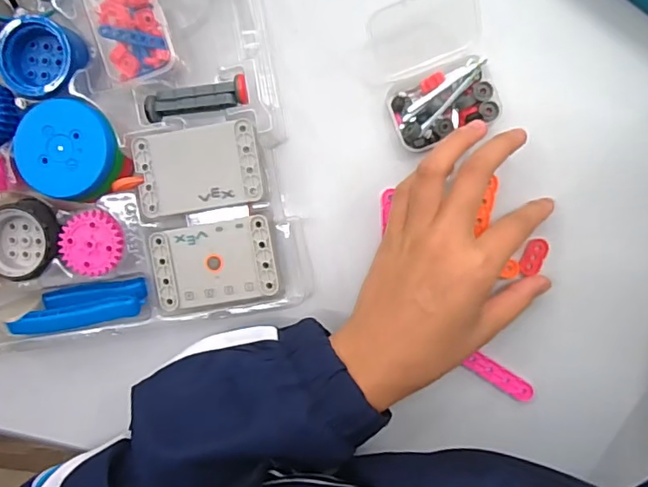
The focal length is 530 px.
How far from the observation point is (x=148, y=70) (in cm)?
32.2

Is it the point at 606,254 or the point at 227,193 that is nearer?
the point at 227,193

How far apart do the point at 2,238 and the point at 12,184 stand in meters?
0.04

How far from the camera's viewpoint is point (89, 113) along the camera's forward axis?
1.025 ft

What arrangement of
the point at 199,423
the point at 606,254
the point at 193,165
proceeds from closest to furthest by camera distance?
1. the point at 199,423
2. the point at 193,165
3. the point at 606,254

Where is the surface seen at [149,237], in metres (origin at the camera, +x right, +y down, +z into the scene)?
(-0.108, -0.004, 0.319)

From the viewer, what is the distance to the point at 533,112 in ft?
1.13

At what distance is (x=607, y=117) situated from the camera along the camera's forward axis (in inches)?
13.40

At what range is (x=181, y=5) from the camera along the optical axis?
366 mm

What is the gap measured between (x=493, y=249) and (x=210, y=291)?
166 mm

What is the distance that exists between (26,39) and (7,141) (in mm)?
66

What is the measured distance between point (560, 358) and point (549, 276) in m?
0.05

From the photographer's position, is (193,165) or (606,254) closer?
(193,165)

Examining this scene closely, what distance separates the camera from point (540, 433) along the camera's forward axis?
13.81 inches

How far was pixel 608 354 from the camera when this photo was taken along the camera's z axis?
0.35 m

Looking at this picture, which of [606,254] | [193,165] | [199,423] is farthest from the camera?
[606,254]

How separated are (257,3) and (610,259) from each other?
0.28 meters

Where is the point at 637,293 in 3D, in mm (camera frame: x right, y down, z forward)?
(201, 32, 349)

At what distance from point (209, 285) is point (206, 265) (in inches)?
0.49

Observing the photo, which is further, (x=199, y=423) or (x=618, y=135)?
(x=618, y=135)

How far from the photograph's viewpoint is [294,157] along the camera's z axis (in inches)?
13.74

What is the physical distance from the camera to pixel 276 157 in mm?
349

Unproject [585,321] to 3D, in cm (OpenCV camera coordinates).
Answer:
(17.0, 5.1, 35.3)
